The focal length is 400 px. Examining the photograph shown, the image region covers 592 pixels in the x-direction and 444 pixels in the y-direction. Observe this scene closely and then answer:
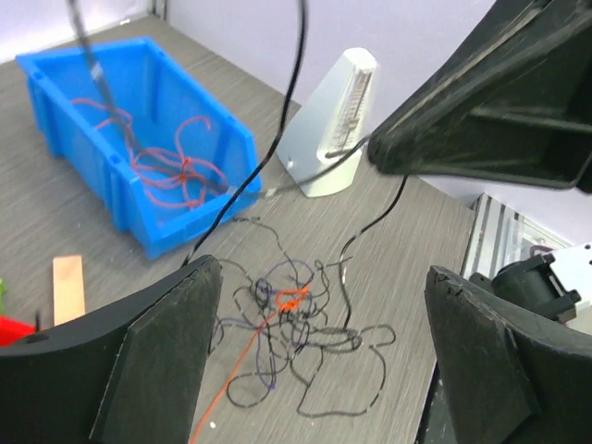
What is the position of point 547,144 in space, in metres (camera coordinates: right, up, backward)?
(0.098, 0.030, -0.147)

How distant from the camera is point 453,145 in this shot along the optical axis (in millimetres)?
135

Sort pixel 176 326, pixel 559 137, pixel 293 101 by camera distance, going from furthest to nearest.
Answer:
pixel 293 101, pixel 559 137, pixel 176 326

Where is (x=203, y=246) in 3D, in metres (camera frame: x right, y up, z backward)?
(-0.110, -0.030, -0.492)

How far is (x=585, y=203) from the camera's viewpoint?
0.650m

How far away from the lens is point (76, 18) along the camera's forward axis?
67.2 cm

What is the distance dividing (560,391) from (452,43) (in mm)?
654

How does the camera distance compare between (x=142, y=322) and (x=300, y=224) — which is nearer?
(x=142, y=322)

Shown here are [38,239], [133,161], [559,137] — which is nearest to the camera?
[559,137]

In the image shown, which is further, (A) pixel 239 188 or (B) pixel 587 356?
(A) pixel 239 188

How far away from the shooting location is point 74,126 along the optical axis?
0.415m

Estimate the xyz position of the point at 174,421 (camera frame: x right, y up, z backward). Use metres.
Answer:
(-0.031, -0.051, -0.105)

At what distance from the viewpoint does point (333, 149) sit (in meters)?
0.563

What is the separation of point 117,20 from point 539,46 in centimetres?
79.9

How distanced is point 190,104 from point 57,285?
0.255 meters

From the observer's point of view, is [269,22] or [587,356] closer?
[587,356]

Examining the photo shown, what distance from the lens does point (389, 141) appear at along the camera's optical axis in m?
0.130

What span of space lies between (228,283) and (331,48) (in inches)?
18.29

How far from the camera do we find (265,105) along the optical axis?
702mm

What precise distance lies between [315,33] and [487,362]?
71.0 centimetres

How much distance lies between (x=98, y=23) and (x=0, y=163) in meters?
0.355

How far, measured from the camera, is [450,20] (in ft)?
1.928

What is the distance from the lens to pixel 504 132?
137mm
